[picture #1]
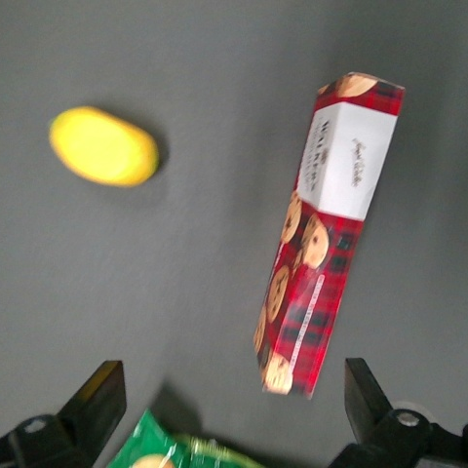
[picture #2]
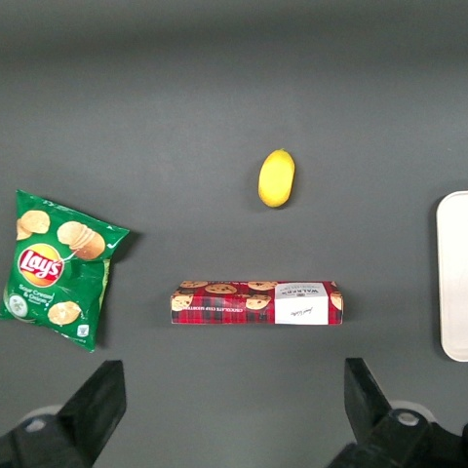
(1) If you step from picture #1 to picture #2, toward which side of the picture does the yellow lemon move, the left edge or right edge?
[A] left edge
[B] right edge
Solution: B
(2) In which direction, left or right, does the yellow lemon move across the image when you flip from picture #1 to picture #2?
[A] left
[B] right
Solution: B
